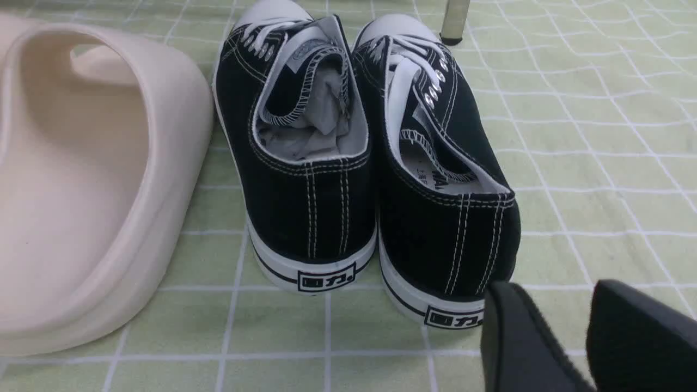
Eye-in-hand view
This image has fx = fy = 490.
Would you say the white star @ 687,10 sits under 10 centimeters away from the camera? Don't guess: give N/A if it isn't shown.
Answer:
N/A
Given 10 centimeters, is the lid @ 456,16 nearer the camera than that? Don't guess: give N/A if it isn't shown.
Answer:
N/A
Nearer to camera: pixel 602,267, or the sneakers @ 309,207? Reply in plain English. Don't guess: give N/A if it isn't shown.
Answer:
Looking at pixel 602,267 and the sneakers @ 309,207, the camera sits closer to the sneakers @ 309,207.
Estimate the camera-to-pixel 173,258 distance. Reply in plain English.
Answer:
Measured from the camera, pixel 173,258 is 28.2 centimeters away.
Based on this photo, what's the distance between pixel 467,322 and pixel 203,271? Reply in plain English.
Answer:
The 3D distance between pixel 467,322 and pixel 203,271 comes to 14.5 centimeters.
